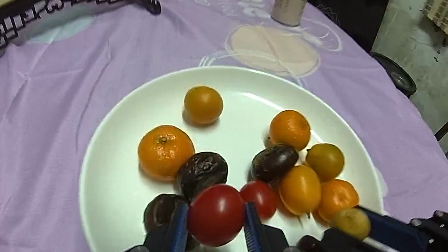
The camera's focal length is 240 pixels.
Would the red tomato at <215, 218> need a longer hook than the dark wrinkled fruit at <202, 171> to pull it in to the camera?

no

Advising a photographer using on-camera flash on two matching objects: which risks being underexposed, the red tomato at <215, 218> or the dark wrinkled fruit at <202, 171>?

the dark wrinkled fruit

